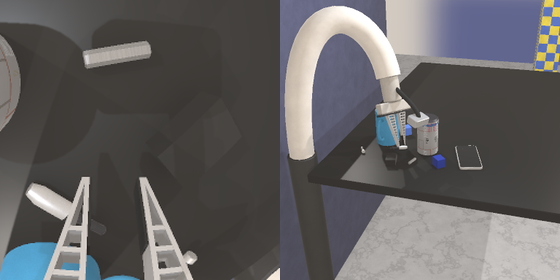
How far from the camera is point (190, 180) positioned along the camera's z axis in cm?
13.0

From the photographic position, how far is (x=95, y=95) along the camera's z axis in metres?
0.118

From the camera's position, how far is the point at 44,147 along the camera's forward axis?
0.395ft

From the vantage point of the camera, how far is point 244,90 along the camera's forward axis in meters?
0.146

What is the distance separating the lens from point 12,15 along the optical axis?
0.300 feet

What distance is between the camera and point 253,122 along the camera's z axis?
0.515ft

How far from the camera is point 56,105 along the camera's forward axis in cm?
11.4

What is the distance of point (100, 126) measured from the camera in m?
0.125

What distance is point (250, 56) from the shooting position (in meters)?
0.139

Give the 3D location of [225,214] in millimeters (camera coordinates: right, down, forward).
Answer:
(72, 62, 181)
